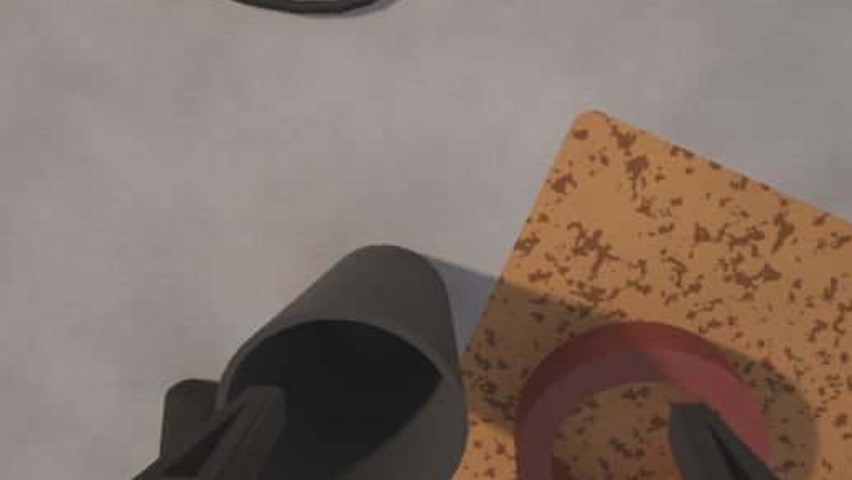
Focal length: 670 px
> does the gripper's pointing line pass within 33 millimetres of the roll of tape near (600, 370)
a) Yes
b) No
b
> does the gripper's pointing line pass within 50 millimetres of the point at (717, 304)
a) No
b) Yes
a
> Is the point at (394, 432) left or right of the robot hand?
a) left
b) right
a
> For the cup near (360, 390), what's the left/right correction for the gripper?
a) left by 54 millimetres
b) right by 54 millimetres
a
> What's the remaining forward stroke to the cup near (360, 390)?
a) 127 millimetres
b) 217 millimetres
c) 74 millimetres
d) 43 millimetres
a
> how far forward along the approach axis is the point at (394, 432) relative to the finger tips
a) 50 millimetres
b) 214 millimetres
c) 24 millimetres
d) 104 millimetres
d
